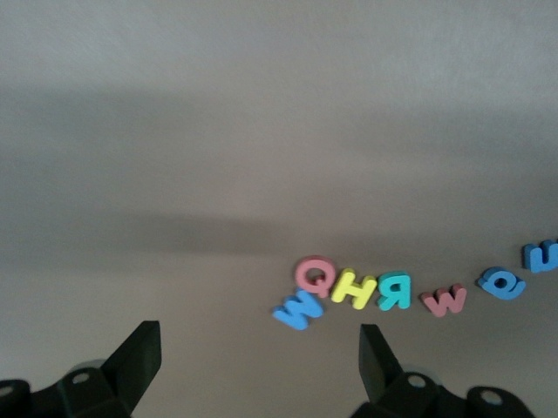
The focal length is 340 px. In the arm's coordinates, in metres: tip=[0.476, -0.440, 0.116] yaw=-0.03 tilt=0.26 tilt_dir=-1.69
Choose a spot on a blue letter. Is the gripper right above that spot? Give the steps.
Blue letter: pixel (299, 305)
Going straight down, the gripper lands at: (272, 237)
Gap right in the picture ≈ 0.023 m
Gap up in the picture ≈ -0.063 m
Picture right, in the arm's axes = (cos(yaw), sin(yaw)) = (cos(-0.03), sin(-0.03)) = (1.000, -0.030)
Picture up, in the arm's axes = (-sin(yaw), cos(yaw)) = (0.030, 1.000)
Move = gap right · picture right + gap up · picture up = 0.023 · (1.000, -0.030) + (-0.063) · (0.030, 1.000) = (0.021, -0.064) m
Target = tip + move = (0.476, -0.440) + (0.021, -0.064) = (0.497, -0.504) m
Length of the move = √(0.021² + (-0.064)²) = 0.067 m
Lined up (within 0.02 m)? 0.067 ≥ 0.02, so no
